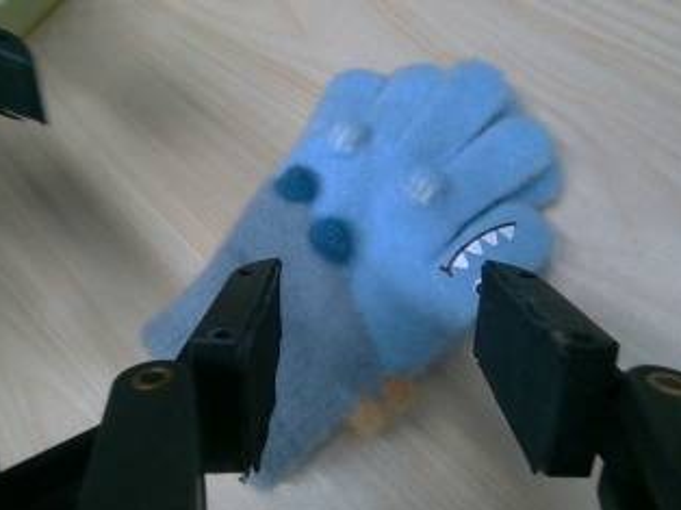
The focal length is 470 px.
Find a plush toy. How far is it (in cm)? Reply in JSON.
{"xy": [413, 185], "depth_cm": 14.4}
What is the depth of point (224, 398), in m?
0.07
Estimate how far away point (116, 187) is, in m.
0.19
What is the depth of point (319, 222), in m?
0.14
